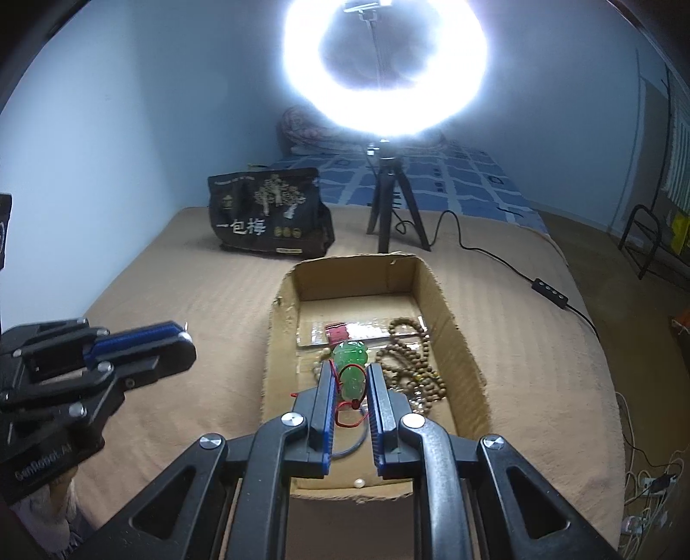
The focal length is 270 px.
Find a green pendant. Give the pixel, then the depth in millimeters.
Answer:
[352,372], 121 millimeters

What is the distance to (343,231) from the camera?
0.504 m

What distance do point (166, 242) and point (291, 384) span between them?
0.538 meters

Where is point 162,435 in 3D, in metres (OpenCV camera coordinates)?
(-0.214, 0.157, 0.222)

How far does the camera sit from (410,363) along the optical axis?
27.6cm

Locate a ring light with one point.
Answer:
[384, 65]

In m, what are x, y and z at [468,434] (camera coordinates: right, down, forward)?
(0.107, 0.119, 0.196)

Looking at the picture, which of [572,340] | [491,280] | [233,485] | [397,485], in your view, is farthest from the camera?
[491,280]

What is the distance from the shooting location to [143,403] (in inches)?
9.80

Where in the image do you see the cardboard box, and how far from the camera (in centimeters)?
[453,330], 24.6 centimeters

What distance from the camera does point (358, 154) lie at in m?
1.009

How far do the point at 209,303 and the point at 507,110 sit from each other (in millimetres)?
1698

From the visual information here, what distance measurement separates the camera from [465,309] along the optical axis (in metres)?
0.340

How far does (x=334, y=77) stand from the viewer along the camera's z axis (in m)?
0.267

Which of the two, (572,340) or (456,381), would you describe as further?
(572,340)

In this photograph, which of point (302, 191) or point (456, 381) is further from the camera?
point (302, 191)

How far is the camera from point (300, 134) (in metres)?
0.992

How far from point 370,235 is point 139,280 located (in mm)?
497

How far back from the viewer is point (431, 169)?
2.738ft

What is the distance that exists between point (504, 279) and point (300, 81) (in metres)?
0.434
